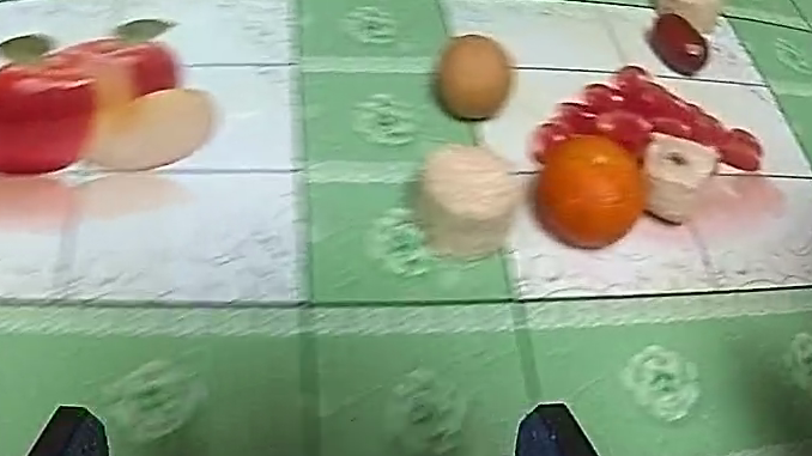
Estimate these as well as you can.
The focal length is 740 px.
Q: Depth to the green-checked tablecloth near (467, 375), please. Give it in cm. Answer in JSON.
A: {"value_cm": 18}
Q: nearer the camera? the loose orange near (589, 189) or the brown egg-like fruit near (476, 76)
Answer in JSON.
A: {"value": "loose orange"}
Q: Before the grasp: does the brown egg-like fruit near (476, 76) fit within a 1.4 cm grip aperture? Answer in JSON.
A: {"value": false}
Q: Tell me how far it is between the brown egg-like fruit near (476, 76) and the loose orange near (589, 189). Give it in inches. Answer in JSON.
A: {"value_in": 2}
